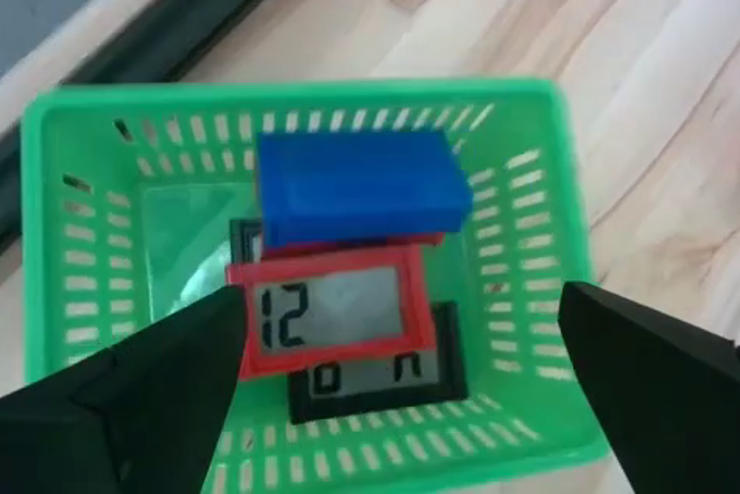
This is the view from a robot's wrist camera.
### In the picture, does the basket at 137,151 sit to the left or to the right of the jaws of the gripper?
left

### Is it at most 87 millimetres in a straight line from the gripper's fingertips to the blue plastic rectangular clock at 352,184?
yes

